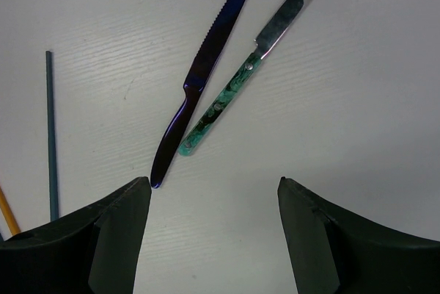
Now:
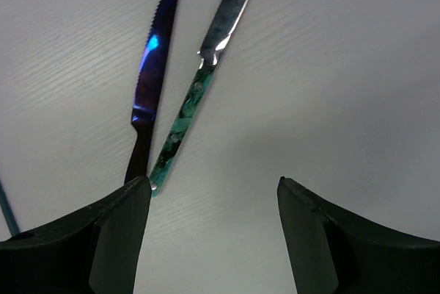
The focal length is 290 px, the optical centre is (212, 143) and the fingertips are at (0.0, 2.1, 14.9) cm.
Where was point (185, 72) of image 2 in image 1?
[239, 54]
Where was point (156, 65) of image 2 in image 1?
[216, 43]
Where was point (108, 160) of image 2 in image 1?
[153, 115]
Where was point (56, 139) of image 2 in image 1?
[114, 87]
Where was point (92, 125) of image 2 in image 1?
[149, 81]
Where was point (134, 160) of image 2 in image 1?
[176, 120]
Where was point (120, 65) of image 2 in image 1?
[187, 36]
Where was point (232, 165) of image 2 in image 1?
[261, 142]
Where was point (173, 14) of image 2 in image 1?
[241, 4]
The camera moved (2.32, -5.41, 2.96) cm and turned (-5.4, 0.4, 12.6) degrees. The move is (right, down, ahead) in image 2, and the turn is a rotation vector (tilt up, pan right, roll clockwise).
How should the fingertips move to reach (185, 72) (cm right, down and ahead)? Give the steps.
Same point in image 1: (239, 54)
Lens distortion: small
Without the rotation = (239, 54) rotated by (5.4, -0.4, -12.6) degrees = (214, 20)
Shift in y = 20 - 72 = -52 px
Pixels from centre = 20 - 143 = -123 px
Depth = (focal length * move down - pixels from centre * move ahead) / shift = (290 * (-5.41) - (-123) * 2.96) / (-52) = (-1568.9 - (-364.08)) / (-52) = -1204.82 / (-52) = 23.2 cm
Right of the camera = (x - centre x) * depth / focal length = (185 - 212) * 23.2 / 290 = -2.2 cm
Down from the camera = (y - centre y) * depth / focal length = (72 - 143) * 23.2 / 290 = -5.7 cm
Offset = (right, down, depth) - fingertips = (-2.2, -5.7, 23.2) - (0.0, 2.1, 14.9) = (-2.2, -7.8, 8.3) cm
Between the fingers? no
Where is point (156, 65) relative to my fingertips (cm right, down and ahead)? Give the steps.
Same point in image 1: (216, 43)
Lens distortion: small
Without the rotation = (216, 43) rotated by (5.4, -0.4, -12.6) degrees = (188, 13)
Shift in y = 13 - 65 = -52 px
Pixels from centre = 13 - 143 = -130 px
Depth = (focal length * move down - pixels from centre * move ahead) / shift = (290 * (-5.41) - (-130) * 2.96) / (-52) = (-1568.9 - (-384.8)) / (-52) = -1184.1 / (-52) = 22.8 cm
Right of the camera = (x - centre x) * depth / focal length = (156 - 212) * 22.8 / 290 = -4.4 cm
Down from the camera = (y - centre y) * depth / focal length = (65 - 143) * 22.8 / 290 = -6.1 cm
Offset = (right, down, depth) - fingertips = (-4.4, -6.1, 22.8) - (0.0, 2.1, 14.9) = (-4.4, -8.2, 7.9) cm
Between the fingers? no
